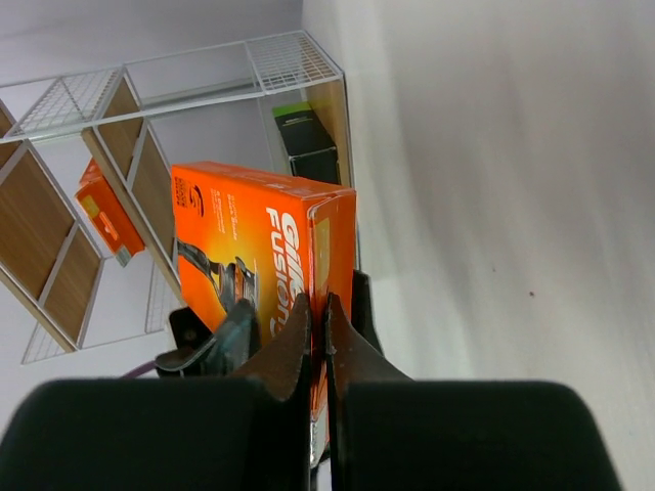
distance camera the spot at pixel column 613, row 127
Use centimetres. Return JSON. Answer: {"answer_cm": 11.5}
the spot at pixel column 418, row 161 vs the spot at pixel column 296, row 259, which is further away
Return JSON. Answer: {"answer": "spot at pixel column 418, row 161"}
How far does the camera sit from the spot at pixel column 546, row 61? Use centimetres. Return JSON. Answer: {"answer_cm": 13.4}
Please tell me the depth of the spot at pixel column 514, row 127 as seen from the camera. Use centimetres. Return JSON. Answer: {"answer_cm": 15.9}
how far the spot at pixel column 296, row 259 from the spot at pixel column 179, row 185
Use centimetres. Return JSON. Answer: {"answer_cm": 13.2}
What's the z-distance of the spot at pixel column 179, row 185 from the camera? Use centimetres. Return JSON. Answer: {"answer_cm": 24.1}
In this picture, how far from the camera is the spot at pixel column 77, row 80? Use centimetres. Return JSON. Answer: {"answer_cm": 52.7}
